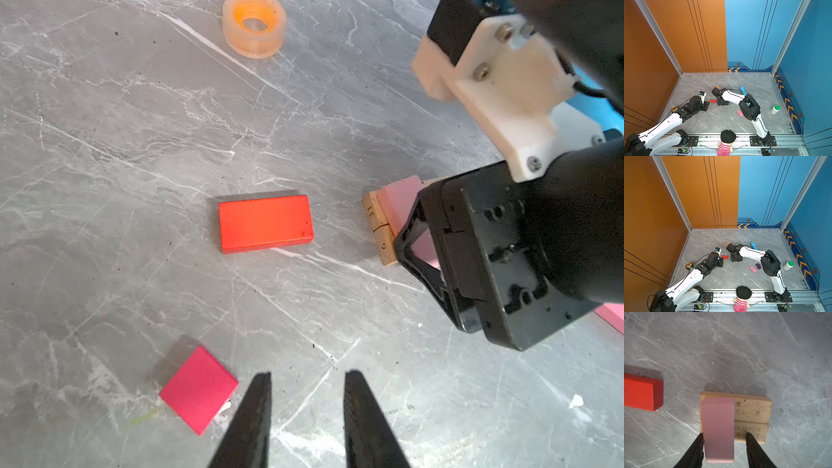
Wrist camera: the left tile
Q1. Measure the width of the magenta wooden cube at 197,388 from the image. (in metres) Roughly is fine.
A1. Best guess: 0.03 metres.

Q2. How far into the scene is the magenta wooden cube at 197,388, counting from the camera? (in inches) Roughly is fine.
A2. Its depth is about 7 inches.

